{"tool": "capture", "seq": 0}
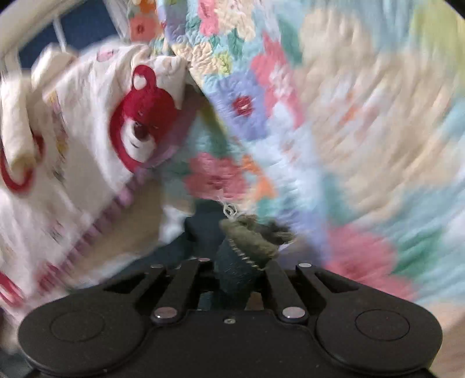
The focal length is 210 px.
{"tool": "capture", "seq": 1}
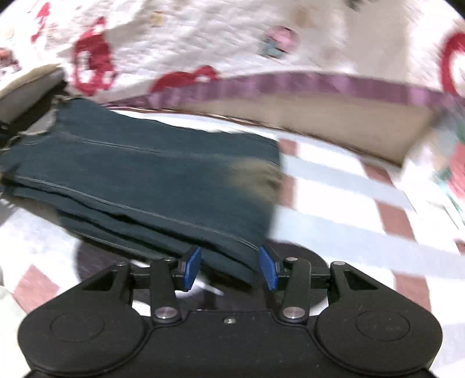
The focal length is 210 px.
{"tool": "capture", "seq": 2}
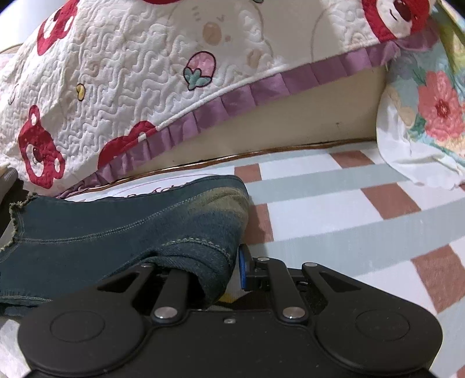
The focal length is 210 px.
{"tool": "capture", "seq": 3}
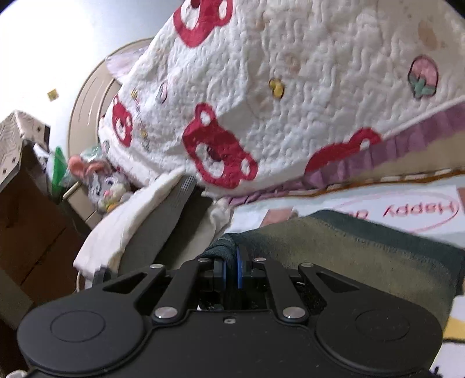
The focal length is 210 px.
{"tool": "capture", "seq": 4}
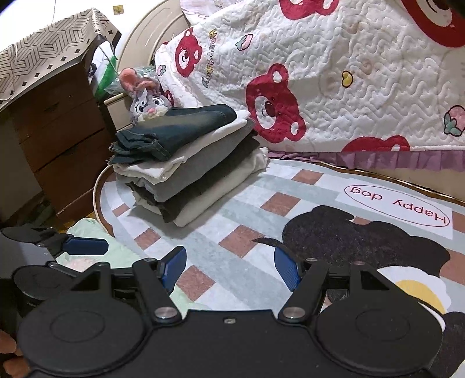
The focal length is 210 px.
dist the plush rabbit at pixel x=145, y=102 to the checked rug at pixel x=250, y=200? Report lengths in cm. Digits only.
67.6

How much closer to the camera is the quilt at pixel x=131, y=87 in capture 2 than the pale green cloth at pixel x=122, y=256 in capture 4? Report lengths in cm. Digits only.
8.4

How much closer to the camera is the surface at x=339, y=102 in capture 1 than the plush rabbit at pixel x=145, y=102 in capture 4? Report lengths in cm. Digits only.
47.6

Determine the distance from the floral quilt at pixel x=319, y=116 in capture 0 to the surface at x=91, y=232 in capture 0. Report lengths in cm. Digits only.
67.7

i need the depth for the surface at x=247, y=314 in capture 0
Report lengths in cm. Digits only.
5.7

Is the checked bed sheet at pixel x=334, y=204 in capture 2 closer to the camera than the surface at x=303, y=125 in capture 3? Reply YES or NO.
YES

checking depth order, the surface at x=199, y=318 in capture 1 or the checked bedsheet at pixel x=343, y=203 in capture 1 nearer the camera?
surface at x=199, y=318 in capture 1

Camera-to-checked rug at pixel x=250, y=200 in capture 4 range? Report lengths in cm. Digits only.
52.5

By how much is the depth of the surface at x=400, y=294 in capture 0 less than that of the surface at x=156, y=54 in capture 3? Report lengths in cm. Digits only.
36.2

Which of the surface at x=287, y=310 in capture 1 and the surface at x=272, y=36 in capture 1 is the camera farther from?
surface at x=272, y=36 in capture 1

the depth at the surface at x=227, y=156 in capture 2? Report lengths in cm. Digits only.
44.7

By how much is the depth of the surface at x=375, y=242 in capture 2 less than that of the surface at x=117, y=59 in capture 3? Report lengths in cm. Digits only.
91.3

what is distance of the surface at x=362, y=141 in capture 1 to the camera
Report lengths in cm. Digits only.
39.6

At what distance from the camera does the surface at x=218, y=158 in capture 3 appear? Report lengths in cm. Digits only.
60.3

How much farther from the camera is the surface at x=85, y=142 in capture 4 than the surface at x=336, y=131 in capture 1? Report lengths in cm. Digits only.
26.5

